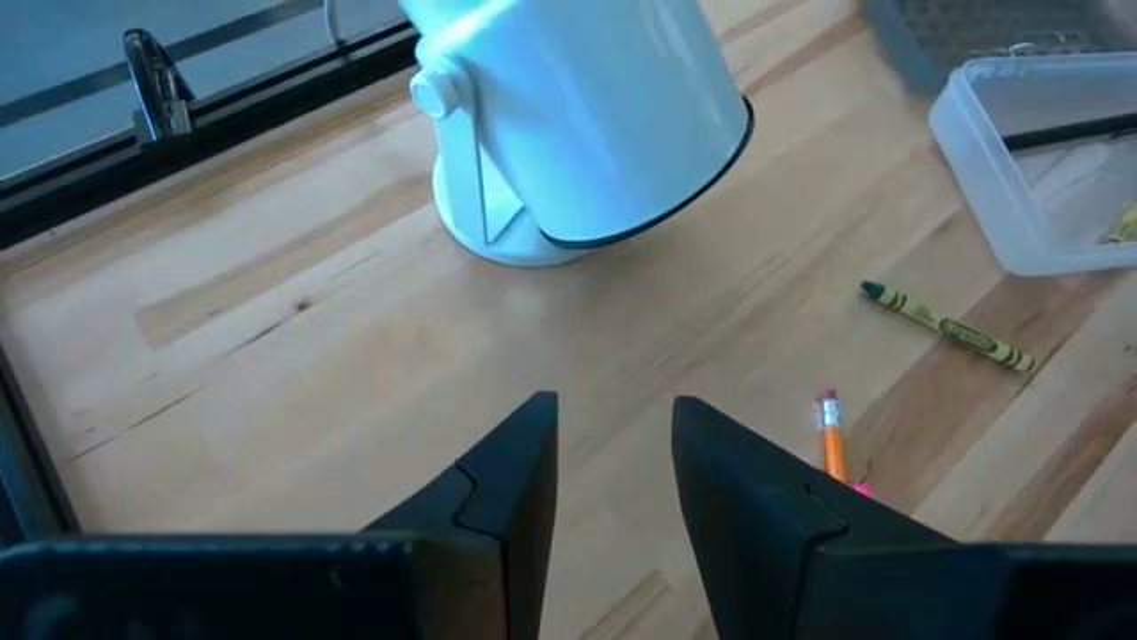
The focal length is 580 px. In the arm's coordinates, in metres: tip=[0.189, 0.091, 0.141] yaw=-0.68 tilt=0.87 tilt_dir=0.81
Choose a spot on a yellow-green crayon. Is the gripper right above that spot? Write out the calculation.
Yellow-green crayon: at (894, 299)
Spot straight below the gripper: (562, 551)
Gap right in the picture ≈ 0.173 m
Gap up in the picture ≈ 0.126 m
Picture right, in the arm's axes = (cos(yaw), sin(yaw)) = (cos(-0.68), sin(-0.68)) = (0.778, -0.629)
Picture up, in the arm's axes = (-sin(yaw), cos(yaw)) = (0.629, 0.778)
Move = gap right × picture right + gap up × picture up = 0.173 × (0.778, -0.629) + 0.126 × (0.629, 0.778) = (0.214, -0.011) m
Goal = tip + move = (0.189, 0.091) + (0.214, -0.011) = (0.403, 0.080) m
Length of the move = √(0.214² + (-0.011)²) = 0.214 m
Lined up (within 0.02 m)? 0.214 ≥ 0.02, so no
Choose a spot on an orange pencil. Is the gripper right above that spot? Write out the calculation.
Orange pencil: at (830, 406)
Spot straight below the gripper: (562, 551)
Gap right in the picture ≈ 0.126 m
Gap up in the picture ≈ 0.066 m
Picture right, in the arm's axes = (cos(yaw), sin(yaw)) = (cos(-0.68), sin(-0.68)) = (0.778, -0.629)
Picture up, in the arm's axes = (-sin(yaw), cos(yaw)) = (0.629, 0.778)
Move = gap right × picture right + gap up × picture up = 0.126 × (0.778, -0.629) + 0.066 × (0.629, 0.778) = (0.140, -0.028) m
Goal = tip + move = (0.189, 0.091) + (0.140, -0.028) = (0.329, 0.063) m
Length of the move = √(0.140² + (-0.028)²) = 0.143 m
Lined up (within 0.02 m)? 0.143 ≥ 0.02, so no
